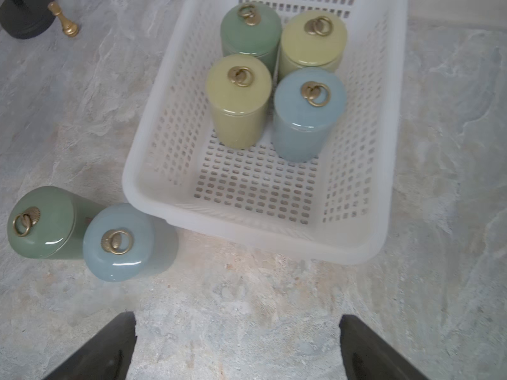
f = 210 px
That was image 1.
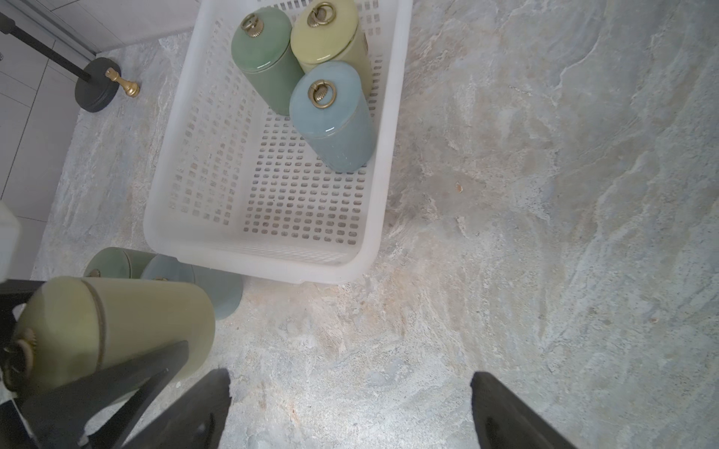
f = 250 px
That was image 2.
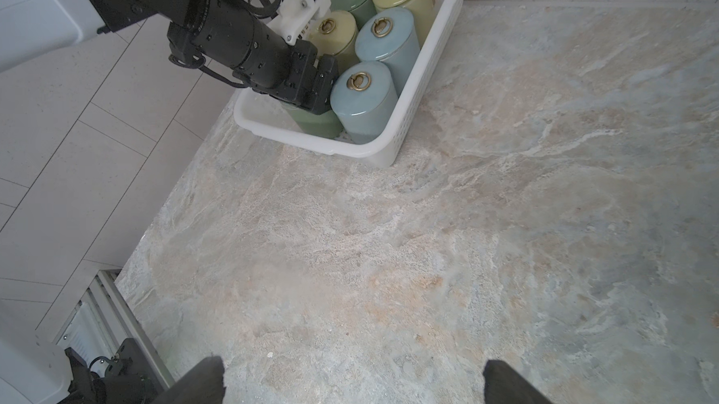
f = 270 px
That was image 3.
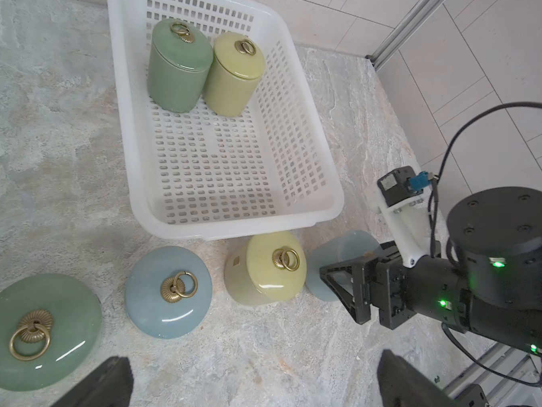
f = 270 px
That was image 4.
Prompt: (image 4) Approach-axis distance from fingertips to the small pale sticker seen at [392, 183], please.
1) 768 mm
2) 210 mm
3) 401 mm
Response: 2

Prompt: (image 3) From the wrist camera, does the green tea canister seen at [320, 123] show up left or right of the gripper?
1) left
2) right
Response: 1

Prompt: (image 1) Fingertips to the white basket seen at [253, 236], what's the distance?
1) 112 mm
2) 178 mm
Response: 1

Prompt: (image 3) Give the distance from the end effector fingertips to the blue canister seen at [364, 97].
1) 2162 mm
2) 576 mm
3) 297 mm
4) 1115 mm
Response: 3

